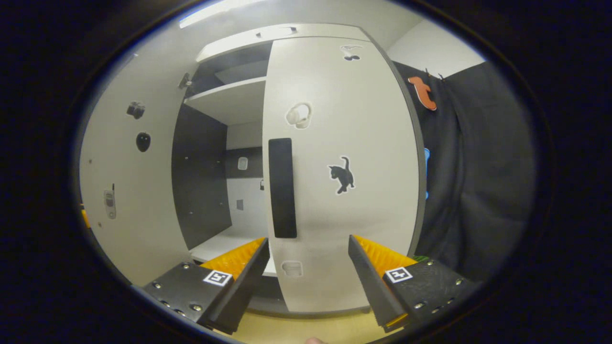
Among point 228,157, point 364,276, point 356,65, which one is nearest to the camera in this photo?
point 364,276

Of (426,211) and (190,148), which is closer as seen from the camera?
(190,148)

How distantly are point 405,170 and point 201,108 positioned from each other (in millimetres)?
512

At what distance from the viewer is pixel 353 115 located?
0.207m

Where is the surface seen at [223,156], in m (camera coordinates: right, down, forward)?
(-0.291, -0.077, 0.477)

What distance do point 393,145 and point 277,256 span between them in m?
0.275

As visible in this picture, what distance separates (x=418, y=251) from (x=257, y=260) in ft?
2.973

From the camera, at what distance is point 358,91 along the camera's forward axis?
205 millimetres

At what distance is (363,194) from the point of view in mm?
209

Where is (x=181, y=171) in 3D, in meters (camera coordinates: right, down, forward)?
(-0.301, -0.011, 0.276)

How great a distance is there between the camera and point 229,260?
0.090 meters

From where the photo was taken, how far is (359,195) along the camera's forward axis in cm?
21.0

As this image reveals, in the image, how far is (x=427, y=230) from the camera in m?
0.561

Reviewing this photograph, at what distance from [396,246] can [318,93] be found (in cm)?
32.4

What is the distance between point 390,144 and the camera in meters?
0.206

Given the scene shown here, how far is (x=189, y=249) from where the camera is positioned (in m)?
0.254

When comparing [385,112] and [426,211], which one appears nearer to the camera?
[385,112]

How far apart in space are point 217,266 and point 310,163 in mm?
176

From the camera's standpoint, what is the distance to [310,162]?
0.688 ft

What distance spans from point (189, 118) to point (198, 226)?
33.0 centimetres

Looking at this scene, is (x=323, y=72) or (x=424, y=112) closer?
(x=323, y=72)

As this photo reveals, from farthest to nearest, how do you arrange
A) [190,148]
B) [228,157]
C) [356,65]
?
[228,157] → [190,148] → [356,65]

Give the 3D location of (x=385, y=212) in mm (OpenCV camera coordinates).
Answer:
(124, 66, 209)
